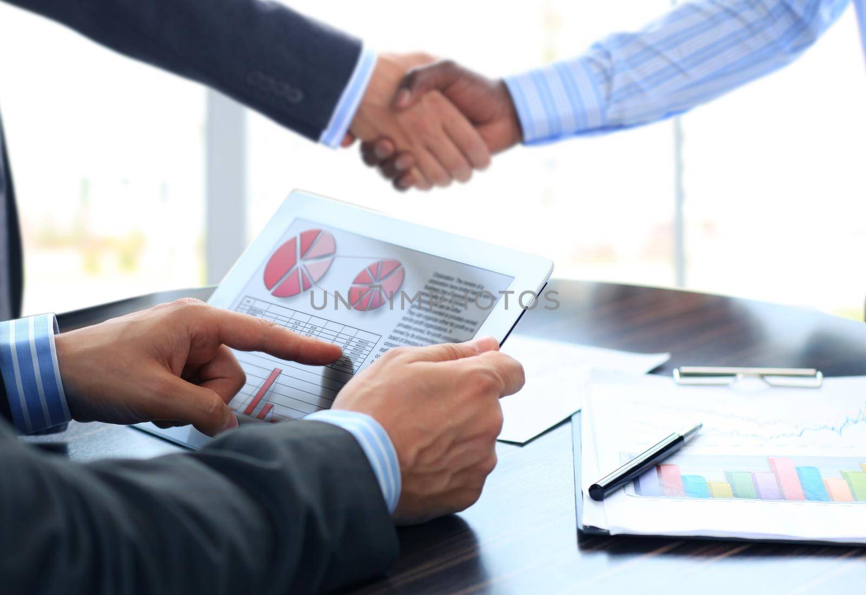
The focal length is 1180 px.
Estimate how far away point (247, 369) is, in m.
0.808
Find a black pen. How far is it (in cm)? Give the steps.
Pixel: (642, 463)
Endpoints: (590, 496), (702, 424)
Size in the image = √((702 - 590)² + (496 - 424)²) = 133 px
Actual size ≈ 8.1 cm
Depth = focal length × actual size / size in the image = 1180 × 8.1 / 133 = 71.9 cm
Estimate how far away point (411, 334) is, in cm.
77.3
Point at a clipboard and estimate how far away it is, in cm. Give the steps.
Pixel: (577, 479)
Endpoints: (573, 414), (587, 534)
Size in the image = √((587 - 573)² + (534 - 414)²) = 121 px
Actual size ≈ 7.8 cm
Depth = focal length × actual size / size in the image = 1180 × 7.8 / 121 = 76.1 cm
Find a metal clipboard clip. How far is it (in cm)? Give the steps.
Pixel: (748, 373)
Endpoints: (674, 375), (822, 376)
Size in the image = √((822 - 674)² + (376 - 375)²) = 148 px
Actual size ≈ 11.0 cm
Depth = focal length × actual size / size in the image = 1180 × 11.0 / 148 = 87.7 cm
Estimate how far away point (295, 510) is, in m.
0.598
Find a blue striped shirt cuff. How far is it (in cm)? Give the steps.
Pixel: (370, 447)
Endpoints: (340, 409), (399, 499)
Size in the image = √((399 - 340)² + (499 - 409)²) = 108 px
Actual size ≈ 5.8 cm
Depth = focal length × actual size / size in the image = 1180 × 5.8 / 108 = 63.4 cm
